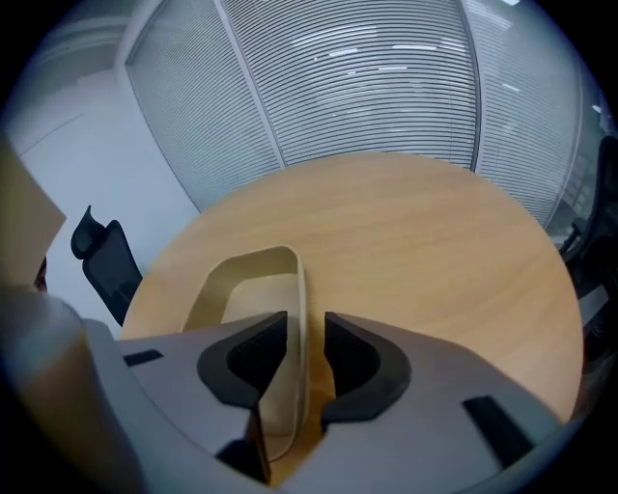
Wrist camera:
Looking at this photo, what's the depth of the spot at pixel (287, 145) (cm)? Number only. 70.9
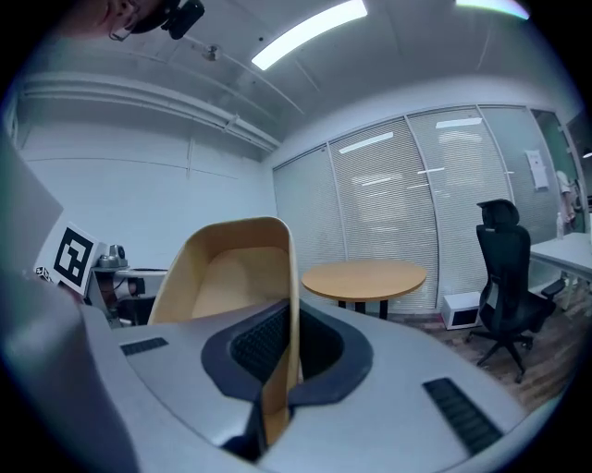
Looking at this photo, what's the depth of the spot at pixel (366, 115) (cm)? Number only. 142.2
